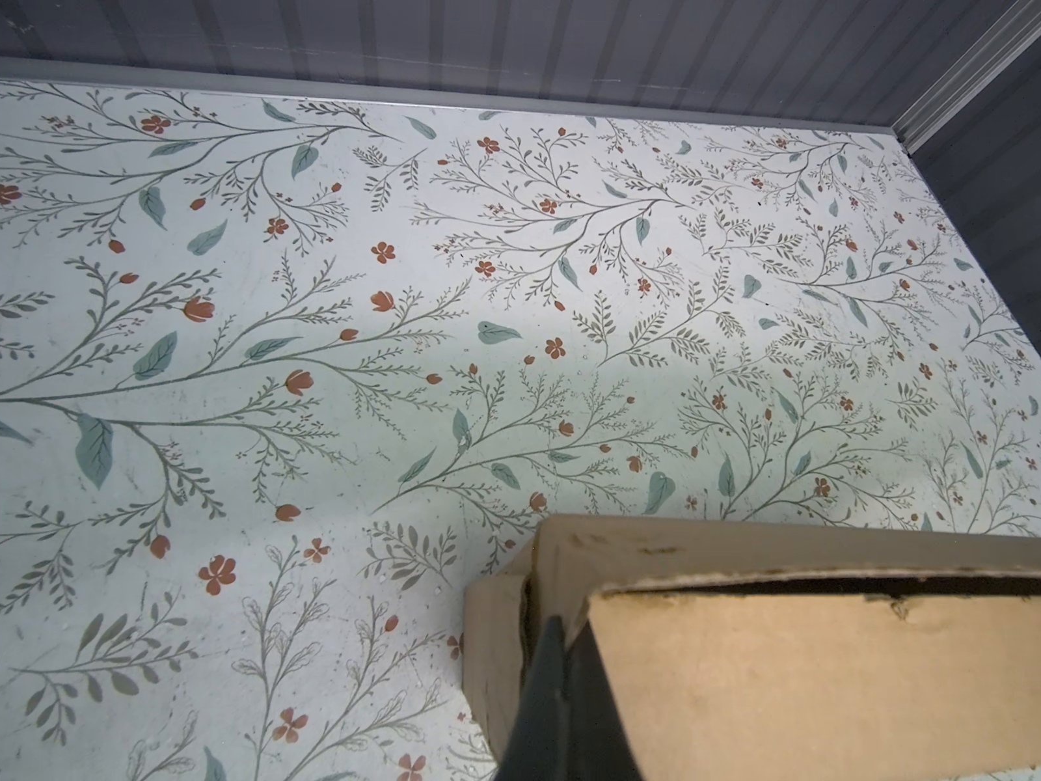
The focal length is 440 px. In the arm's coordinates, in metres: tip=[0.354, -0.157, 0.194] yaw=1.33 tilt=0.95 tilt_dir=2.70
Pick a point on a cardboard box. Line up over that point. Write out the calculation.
Cardboard box: pixel (1039, 687)
Going straight down, the gripper lands at: (475, 632)
Gap right in the picture ≈ 0.179 m
Gap up in the picture ≈ -0.017 m
Picture right, in the arm's axes = (cos(yaw), sin(yaw)) = (cos(1.33), sin(1.33)) = (0.238, 0.971)
Picture up, in the arm's axes = (-sin(yaw), cos(yaw)) = (-0.971, 0.238)
Move = gap right · picture right + gap up · picture up = 0.179 · (0.238, 0.971) + (-0.017) · (-0.971, 0.238) = (0.059, 0.170) m
Target = tip + move = (0.354, -0.157) + (0.059, 0.170) = (0.413, 0.013) m
Length of the move = √(0.059² + 0.170²) = 0.180 m
Lined up before the move (within 0.02 m)? 0.180 ≥ 0.02, so no
